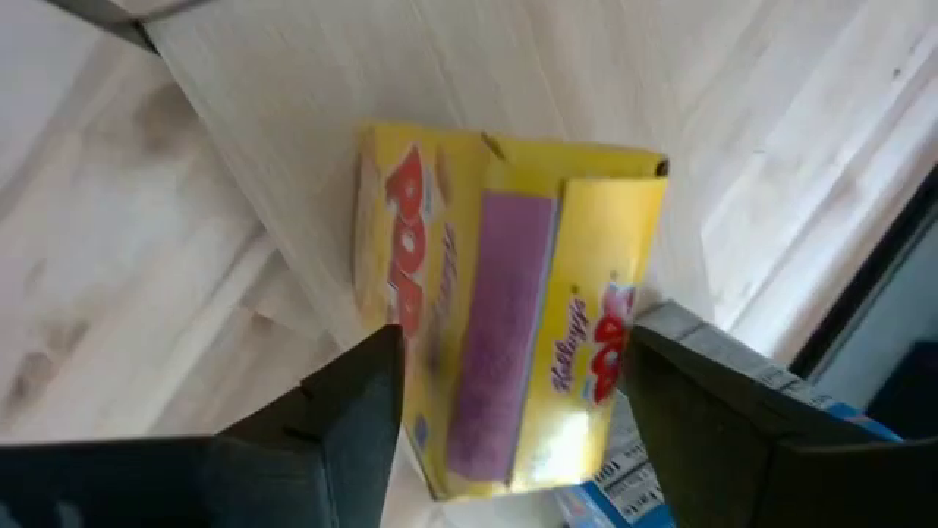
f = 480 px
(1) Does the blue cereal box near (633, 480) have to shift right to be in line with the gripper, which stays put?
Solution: no
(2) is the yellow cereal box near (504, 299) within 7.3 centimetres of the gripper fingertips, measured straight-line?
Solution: yes
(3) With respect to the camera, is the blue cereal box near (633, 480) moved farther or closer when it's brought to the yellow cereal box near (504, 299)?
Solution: closer
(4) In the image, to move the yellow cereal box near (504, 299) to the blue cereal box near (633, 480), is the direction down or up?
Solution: down
